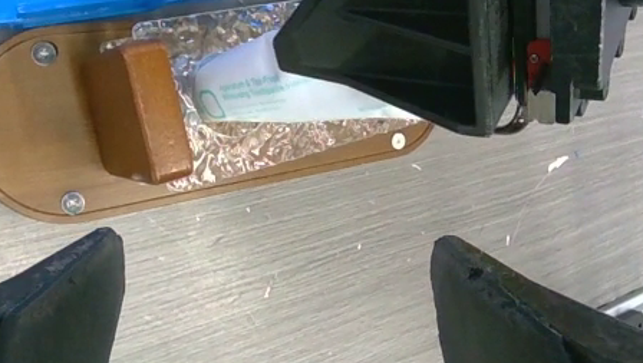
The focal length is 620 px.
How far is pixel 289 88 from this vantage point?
0.759 feet

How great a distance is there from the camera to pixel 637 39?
2.055 ft

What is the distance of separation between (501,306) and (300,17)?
0.379ft

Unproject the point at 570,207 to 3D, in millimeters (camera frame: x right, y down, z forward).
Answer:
(229, 24, 587)

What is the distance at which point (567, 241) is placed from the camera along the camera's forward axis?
0.589 m

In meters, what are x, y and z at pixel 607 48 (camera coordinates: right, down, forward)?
(0.061, -0.028, 0.135)

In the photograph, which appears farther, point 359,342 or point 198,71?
point 359,342

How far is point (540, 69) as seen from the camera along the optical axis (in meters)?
0.142

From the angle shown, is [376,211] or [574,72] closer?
[574,72]

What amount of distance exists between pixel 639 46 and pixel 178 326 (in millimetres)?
525

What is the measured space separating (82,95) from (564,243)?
454 mm

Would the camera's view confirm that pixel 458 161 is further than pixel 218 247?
Yes

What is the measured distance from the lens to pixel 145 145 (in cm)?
25.6

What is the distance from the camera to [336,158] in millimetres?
398

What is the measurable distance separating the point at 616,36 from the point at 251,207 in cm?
28.5

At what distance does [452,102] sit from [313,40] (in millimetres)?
50

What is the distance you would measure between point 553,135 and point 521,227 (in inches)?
3.48

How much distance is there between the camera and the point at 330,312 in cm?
44.2

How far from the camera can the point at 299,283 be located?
425 millimetres

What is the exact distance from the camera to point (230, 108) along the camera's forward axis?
259mm

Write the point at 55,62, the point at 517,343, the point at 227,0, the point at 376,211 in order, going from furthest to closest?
the point at 376,211 > the point at 227,0 > the point at 55,62 > the point at 517,343

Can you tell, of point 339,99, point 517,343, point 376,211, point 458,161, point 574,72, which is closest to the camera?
point 517,343

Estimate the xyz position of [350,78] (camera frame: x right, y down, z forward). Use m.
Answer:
(0.009, -0.032, 0.190)
